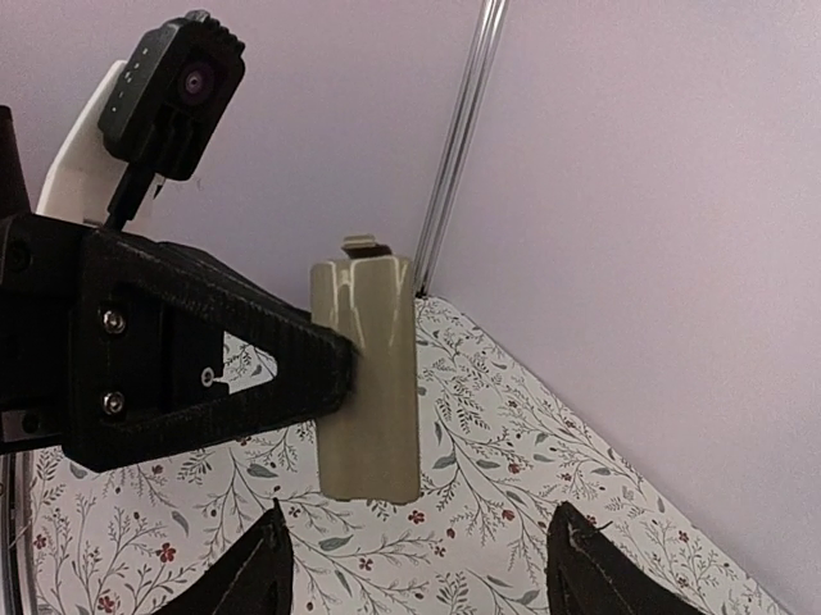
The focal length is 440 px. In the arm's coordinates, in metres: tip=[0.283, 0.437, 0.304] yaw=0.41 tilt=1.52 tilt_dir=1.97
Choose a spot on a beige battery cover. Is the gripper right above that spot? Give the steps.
Beige battery cover: at (361, 294)
Spot straight below the gripper: (418, 528)
Error right in the picture: about -0.022 m
Error up in the picture: about 0.026 m
Picture right, in the arm's axes = (cos(yaw), sin(yaw)) = (cos(0.41), sin(0.41)) = (0.917, 0.399)
Picture up, in the arm's axes = (-sin(yaw), cos(yaw)) = (-0.399, 0.917)
Move = error right * picture right + error up * picture up = -0.022 * (0.917, 0.399) + 0.026 * (-0.399, 0.917) = (-0.031, 0.015) m
New position = tip + move = (0.283, 0.437) + (-0.031, 0.015) = (0.252, 0.452) m
Length of the move = sqrt((-0.031)^2 + 0.015^2) = 0.034 m
Lined up (within 0.02 m)? 0.034 >= 0.02, so no
